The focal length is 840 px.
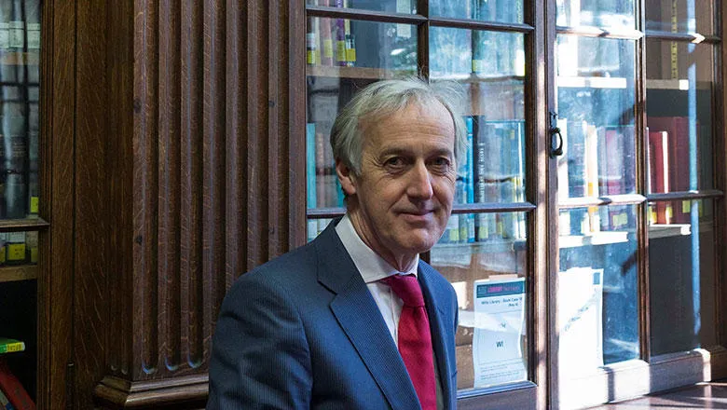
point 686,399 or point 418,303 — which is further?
point 686,399

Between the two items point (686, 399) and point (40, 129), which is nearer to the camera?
point (40, 129)

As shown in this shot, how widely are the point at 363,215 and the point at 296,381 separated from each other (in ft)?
1.23

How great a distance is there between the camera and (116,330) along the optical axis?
73.0 inches

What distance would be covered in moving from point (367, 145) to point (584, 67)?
4.71 feet

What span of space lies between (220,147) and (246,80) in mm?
169

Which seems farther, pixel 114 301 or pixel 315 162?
pixel 315 162

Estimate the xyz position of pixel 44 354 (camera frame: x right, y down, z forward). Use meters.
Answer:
(-0.72, 0.34, 1.91)

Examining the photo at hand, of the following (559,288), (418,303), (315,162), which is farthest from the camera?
(559,288)

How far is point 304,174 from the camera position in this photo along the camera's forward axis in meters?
2.07

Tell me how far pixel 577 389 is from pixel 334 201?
1.05 m

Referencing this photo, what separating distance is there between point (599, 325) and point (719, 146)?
33.5 inches

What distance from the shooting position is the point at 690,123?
3.06m

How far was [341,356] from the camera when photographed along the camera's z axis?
1448 millimetres

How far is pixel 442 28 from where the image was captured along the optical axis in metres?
2.47

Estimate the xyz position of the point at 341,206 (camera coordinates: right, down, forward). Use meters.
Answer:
(-0.06, 0.00, 2.27)

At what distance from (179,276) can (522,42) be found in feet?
4.40

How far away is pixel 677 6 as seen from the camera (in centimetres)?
301

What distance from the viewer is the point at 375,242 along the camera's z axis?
63.6 inches

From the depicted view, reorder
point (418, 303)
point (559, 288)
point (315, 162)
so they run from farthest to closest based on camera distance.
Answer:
point (559, 288) > point (315, 162) > point (418, 303)

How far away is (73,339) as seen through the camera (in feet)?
6.27

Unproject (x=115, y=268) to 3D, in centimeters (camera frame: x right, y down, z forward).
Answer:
(-55, 14, 186)

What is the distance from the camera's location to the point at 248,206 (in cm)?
194
